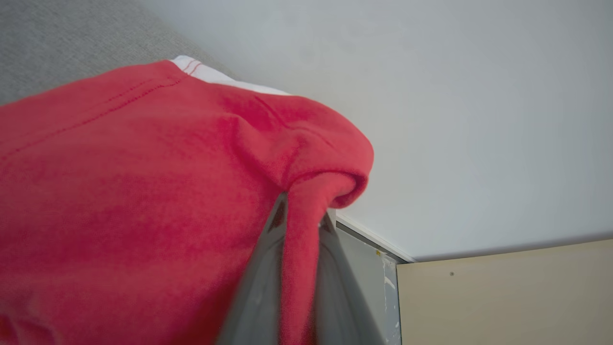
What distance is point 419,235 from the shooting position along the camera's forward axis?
718 millimetres

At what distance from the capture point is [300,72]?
0.344 metres

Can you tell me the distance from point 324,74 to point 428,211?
0.448m

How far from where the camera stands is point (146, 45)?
159mm

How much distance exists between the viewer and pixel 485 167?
45.3cm

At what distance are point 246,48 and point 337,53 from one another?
0.128 metres

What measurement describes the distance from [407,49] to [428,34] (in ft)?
0.092

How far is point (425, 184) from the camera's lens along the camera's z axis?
518mm

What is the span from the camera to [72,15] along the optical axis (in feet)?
0.420

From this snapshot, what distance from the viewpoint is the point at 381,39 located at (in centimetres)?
29.6

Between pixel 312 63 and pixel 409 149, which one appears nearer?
pixel 312 63

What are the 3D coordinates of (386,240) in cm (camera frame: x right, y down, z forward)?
(25.6, 16.4, 76.6)

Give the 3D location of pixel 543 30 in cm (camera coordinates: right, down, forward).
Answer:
(27.9, -19.0, 25.7)

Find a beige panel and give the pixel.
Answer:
[503, 297]

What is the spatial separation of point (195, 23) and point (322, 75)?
0.184 meters

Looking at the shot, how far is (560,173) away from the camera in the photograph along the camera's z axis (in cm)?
40.4

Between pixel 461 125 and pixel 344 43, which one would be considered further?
pixel 461 125

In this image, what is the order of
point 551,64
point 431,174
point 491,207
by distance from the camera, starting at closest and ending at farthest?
1. point 551,64
2. point 431,174
3. point 491,207
